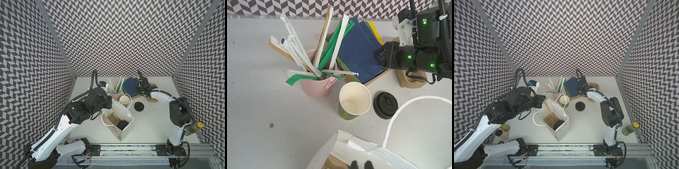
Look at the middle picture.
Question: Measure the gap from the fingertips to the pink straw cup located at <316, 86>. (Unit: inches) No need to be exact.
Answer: It's 12 inches.

